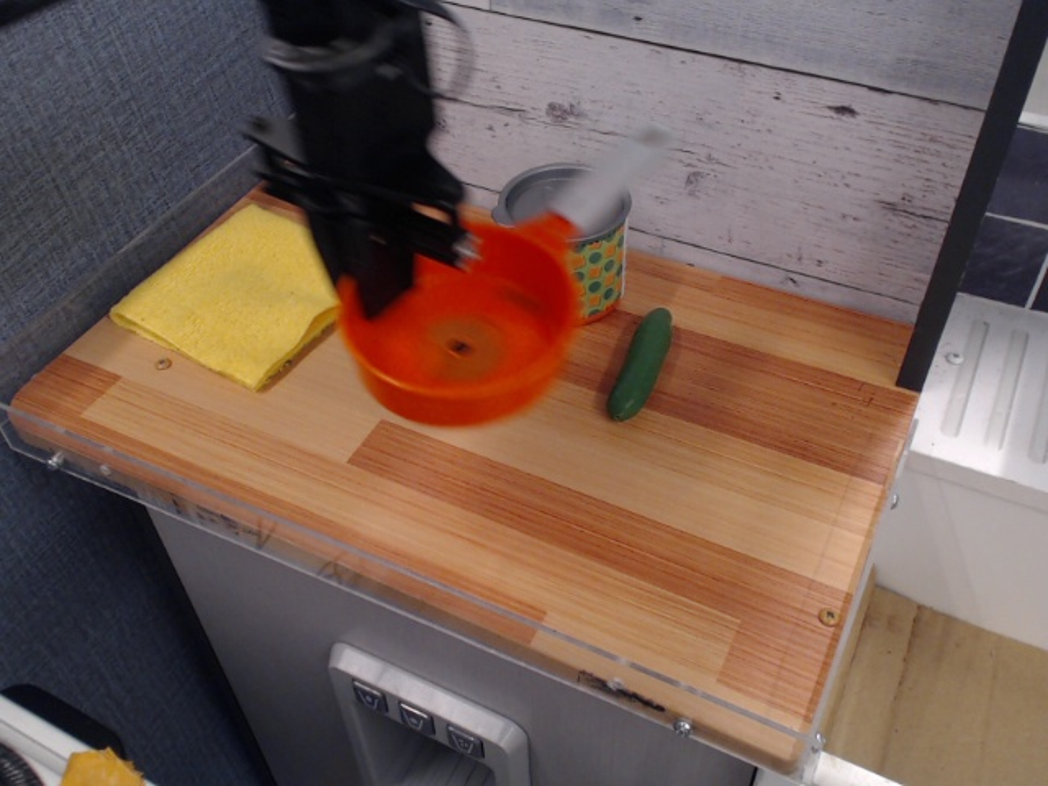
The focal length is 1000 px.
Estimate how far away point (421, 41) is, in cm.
34.7
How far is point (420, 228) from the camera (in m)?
0.354
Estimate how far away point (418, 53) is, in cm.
34.8
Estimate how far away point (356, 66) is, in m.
0.319
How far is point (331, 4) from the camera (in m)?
0.308
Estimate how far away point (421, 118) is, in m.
0.361
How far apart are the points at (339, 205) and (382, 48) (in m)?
0.066
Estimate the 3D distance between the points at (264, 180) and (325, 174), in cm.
5.4
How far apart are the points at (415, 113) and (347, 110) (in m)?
0.034
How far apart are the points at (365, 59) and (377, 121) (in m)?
0.027
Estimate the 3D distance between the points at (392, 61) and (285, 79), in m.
0.036
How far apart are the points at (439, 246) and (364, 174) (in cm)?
3.6
